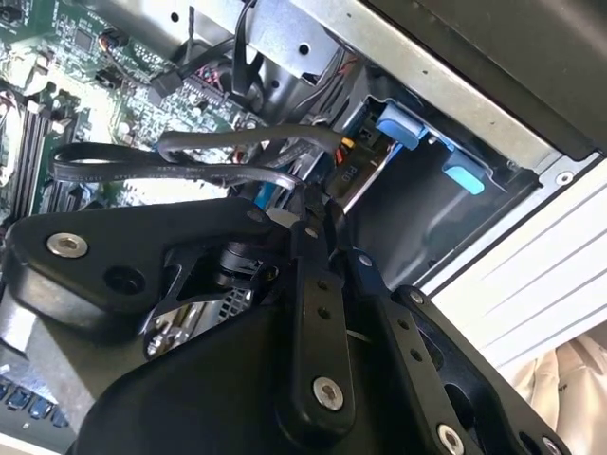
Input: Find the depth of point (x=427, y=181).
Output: 216 millimetres
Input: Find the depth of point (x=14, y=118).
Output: 303 millimetres
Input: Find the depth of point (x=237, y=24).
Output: 164 millimetres
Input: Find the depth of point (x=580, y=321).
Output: 385 millimetres
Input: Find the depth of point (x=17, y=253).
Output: 64 millimetres
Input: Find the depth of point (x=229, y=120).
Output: 285 millimetres
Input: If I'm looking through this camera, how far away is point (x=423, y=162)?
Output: 230 millimetres
